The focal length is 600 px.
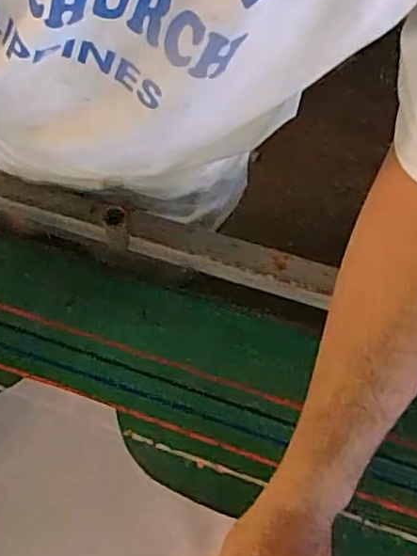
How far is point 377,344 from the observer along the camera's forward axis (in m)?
0.385

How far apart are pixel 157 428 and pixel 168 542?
0.079 meters

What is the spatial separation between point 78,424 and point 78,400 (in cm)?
1.9

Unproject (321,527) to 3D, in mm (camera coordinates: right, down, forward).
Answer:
(72, 161, 417)

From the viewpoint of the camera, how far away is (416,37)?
0.943 feet

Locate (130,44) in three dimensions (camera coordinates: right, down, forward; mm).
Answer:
(-40, -121, 297)

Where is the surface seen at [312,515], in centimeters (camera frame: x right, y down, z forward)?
(6.5, 15.0, 40.9)

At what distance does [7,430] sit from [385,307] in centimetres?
30.3

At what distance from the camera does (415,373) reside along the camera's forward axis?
0.397 metres

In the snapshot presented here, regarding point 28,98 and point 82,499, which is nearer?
point 28,98

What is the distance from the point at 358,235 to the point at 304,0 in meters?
0.188

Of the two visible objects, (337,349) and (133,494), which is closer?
(337,349)

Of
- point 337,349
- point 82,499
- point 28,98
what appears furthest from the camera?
point 82,499

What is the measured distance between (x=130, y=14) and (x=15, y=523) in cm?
37.6

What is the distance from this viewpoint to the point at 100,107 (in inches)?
13.65

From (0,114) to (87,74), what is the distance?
0.084 meters

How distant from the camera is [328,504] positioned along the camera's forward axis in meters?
0.413

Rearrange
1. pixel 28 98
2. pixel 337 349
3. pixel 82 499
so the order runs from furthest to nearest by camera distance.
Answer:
pixel 82 499
pixel 337 349
pixel 28 98

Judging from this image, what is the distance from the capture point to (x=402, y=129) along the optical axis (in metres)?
0.351

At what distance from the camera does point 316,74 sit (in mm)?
328

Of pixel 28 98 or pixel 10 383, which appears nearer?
pixel 28 98

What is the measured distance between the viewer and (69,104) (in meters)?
0.353

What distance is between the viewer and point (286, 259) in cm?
53.0
